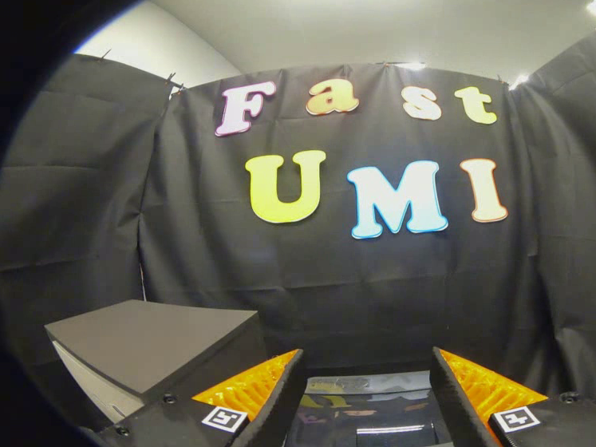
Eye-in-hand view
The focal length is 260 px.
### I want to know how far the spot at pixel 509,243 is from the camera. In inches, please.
24.8 inches.

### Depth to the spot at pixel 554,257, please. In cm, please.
51.4 centimetres.

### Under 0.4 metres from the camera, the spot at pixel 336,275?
Nope.

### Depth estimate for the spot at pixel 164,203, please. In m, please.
0.919 metres.

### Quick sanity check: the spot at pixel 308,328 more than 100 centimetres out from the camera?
Nope.

